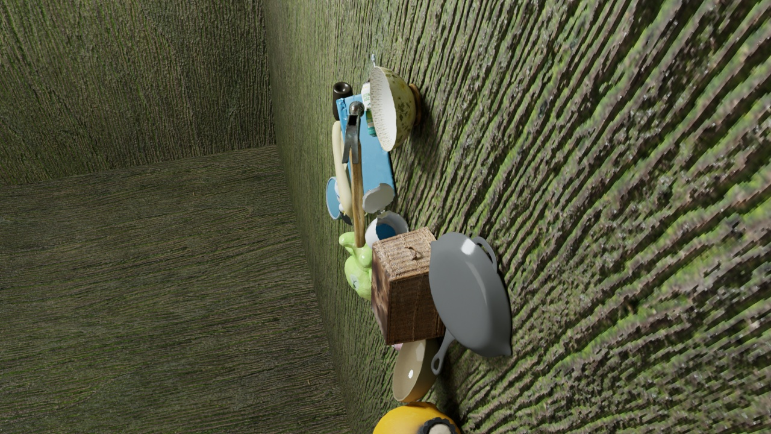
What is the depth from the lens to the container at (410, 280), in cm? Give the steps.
Edges: (398, 234), (410, 342)
True size across the line of sight ~ 19.7 cm
Apparent size = sqrt((410 - 398)**2 + (342 - 234)**2) = 109 px
Focal length ~ 550 px
Depth = focal length * true size / apparent size = 550 * 19.7 / 109 = 99.4 cm
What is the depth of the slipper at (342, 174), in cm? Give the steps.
Edges: (335, 121), (347, 215)
True size across the line of sight ~ 22.7 cm
Apparent size = sqrt((347 - 335)**2 + (215 - 121)**2) = 95 px
Depth = focal length * true size / apparent size = 550 * 22.7 / 95 = 131.4 cm
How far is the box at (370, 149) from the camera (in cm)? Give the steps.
Edges: (357, 94), (393, 189)
True size across the line of sight ~ 22.1 cm
Apparent size = sqrt((393 - 357)**2 + (189 - 94)**2) = 102 px
Depth = focal length * true size / apparent size = 550 * 22.1 / 102 = 119.2 cm
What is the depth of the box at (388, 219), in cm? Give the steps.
Edges: (369, 190), (388, 238)
True size across the line of sight ~ 10.7 cm
Apparent size = sqrt((388 - 369)**2 + (238 - 190)**2) = 52 px
Depth = focal length * true size / apparent size = 550 * 10.7 / 52 = 113.2 cm
